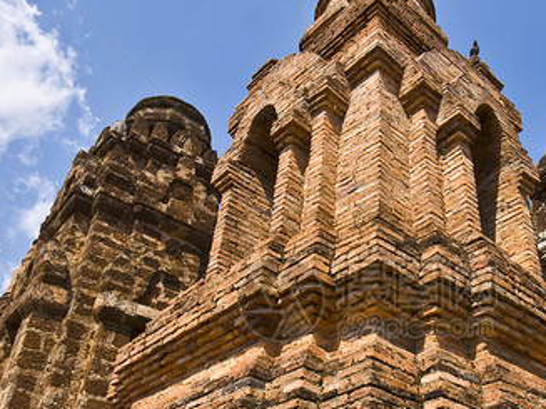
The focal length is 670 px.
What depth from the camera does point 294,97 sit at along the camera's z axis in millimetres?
7821

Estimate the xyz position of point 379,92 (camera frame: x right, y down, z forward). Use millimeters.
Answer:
(1139, -1155, 7174)

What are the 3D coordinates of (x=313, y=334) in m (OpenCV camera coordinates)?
(0.31, 1.00, 5.10)

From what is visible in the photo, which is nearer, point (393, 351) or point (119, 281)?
point (393, 351)

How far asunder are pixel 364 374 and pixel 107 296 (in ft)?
23.8

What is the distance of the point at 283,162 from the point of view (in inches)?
290

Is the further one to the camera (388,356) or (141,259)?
(141,259)

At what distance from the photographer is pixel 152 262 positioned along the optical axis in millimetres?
11706

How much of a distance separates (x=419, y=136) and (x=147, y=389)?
12.3ft

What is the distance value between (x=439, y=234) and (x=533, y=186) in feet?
9.30

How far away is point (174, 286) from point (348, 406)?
7945 mm

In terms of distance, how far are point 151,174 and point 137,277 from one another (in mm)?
2536

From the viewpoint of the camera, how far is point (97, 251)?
37.5 ft

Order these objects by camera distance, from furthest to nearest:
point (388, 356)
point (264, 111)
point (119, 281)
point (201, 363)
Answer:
point (119, 281)
point (264, 111)
point (201, 363)
point (388, 356)

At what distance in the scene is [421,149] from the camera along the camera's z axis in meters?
6.95

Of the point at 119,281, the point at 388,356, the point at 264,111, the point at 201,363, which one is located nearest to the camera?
the point at 388,356

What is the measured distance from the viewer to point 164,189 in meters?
13.2

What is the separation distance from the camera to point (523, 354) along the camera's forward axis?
5.31 m

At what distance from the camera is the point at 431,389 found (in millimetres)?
4359

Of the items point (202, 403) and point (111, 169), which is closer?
point (202, 403)

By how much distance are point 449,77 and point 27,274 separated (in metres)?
8.28

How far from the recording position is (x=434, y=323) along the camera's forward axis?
498 centimetres

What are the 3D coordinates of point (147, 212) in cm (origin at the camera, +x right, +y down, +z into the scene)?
(-214, 19, 1232)
